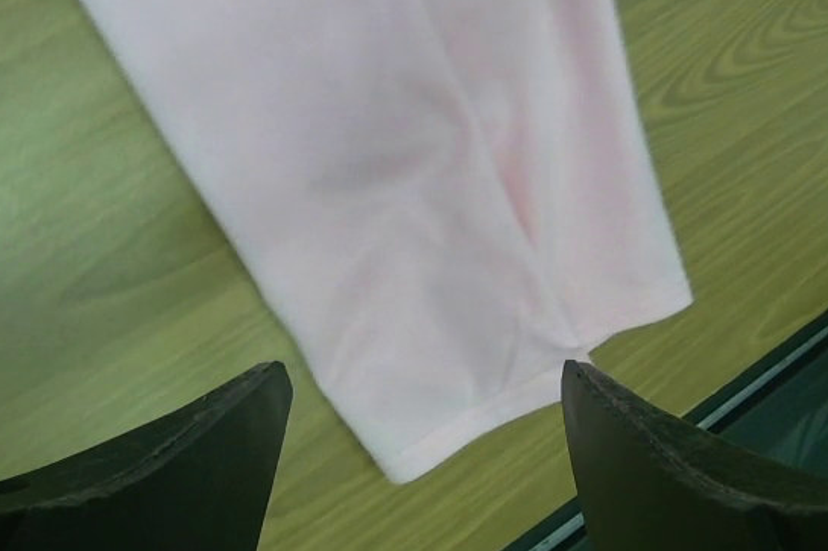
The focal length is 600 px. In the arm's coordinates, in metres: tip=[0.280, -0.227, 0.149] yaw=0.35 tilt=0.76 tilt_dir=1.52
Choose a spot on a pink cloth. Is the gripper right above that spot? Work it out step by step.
Pink cloth: at (398, 113)
Where the gripper would land: (333, 286)
Gap right in the image ≈ 0.033 m
Gap up in the image ≈ 0.078 m
Image right, in the arm's axes = (cos(yaw), sin(yaw)) = (cos(0.35), sin(0.35)) = (0.939, 0.343)
Image up, in the arm's axes = (-sin(yaw), cos(yaw)) = (-0.343, 0.939)
Move = gap right × image right + gap up × image up = 0.033 × (0.939, 0.343) + 0.078 × (-0.343, 0.939) = (0.004, 0.085) m
New position = tip + move = (0.280, -0.227) + (0.004, 0.085) = (0.284, -0.142) m
Length of the move = √(0.004² + 0.085²) = 0.085 m
Lined up (within 0.02 m)? 0.085 ≥ 0.02, so no
